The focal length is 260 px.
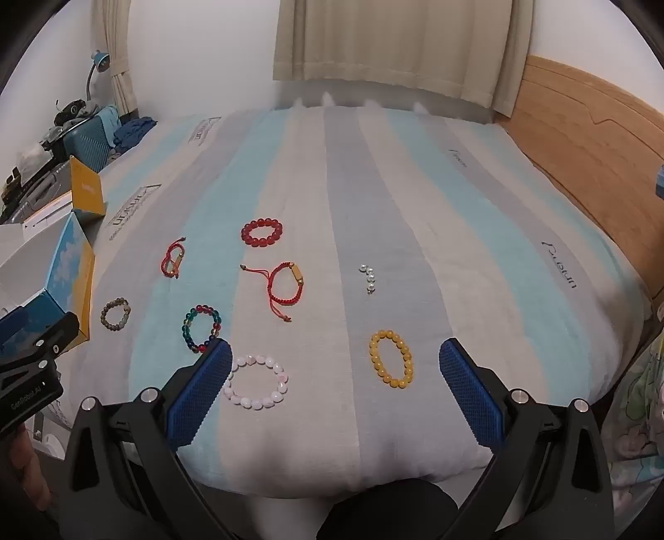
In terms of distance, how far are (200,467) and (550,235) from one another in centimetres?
83.0

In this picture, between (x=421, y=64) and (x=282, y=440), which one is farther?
(x=421, y=64)

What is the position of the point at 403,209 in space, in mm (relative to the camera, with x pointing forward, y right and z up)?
(513, 135, 127)

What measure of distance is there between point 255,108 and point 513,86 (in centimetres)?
136.5

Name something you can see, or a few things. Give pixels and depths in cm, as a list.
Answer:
- striped bedspread (415,207): 52.8 cm

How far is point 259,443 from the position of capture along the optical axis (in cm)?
21.1

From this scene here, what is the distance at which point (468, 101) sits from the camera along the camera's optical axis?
1.072 meters

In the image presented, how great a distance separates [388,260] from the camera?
0.404m

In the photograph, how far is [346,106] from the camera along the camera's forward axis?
43.49 inches

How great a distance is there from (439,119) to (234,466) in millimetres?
1442

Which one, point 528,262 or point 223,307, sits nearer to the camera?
point 223,307

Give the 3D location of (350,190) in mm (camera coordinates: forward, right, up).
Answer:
(558, 26, 180)

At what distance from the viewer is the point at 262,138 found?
31.51 inches

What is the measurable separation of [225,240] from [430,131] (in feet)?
3.219

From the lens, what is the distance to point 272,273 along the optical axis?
35.9 centimetres

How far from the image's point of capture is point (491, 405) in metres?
0.062

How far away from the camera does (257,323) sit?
0.309 metres

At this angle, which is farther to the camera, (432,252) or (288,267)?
(432,252)
